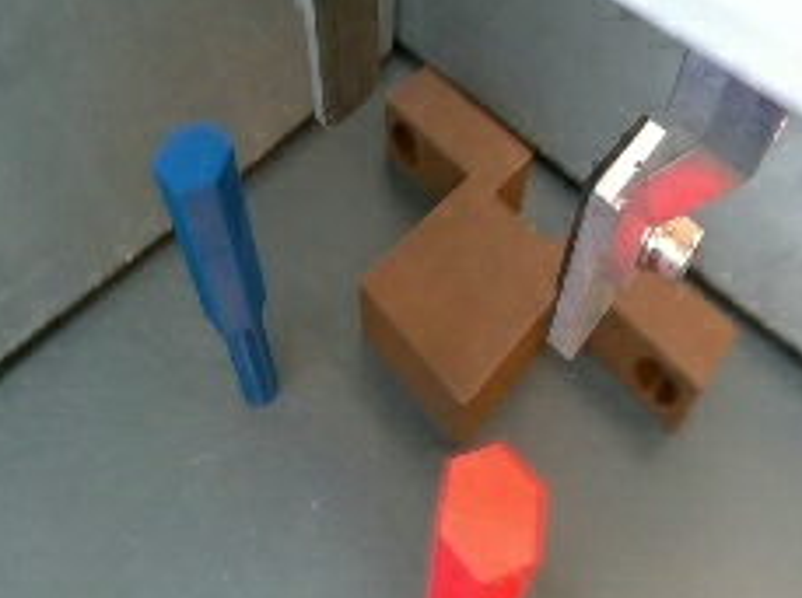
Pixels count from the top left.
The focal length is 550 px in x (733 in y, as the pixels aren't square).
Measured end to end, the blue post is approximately 9.6 centimeters.
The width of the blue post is 2.0 centimeters.
